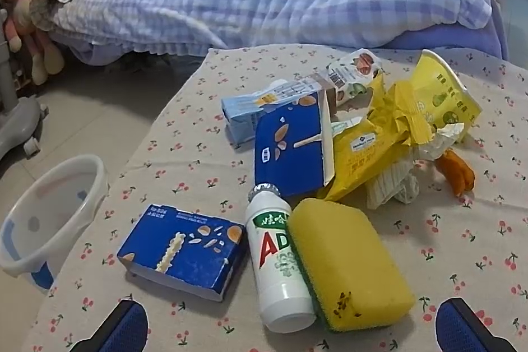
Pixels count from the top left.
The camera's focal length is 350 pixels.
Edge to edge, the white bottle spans 2.8 cm.
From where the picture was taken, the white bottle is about 19.9 cm away.
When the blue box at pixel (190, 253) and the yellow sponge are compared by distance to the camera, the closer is the yellow sponge.
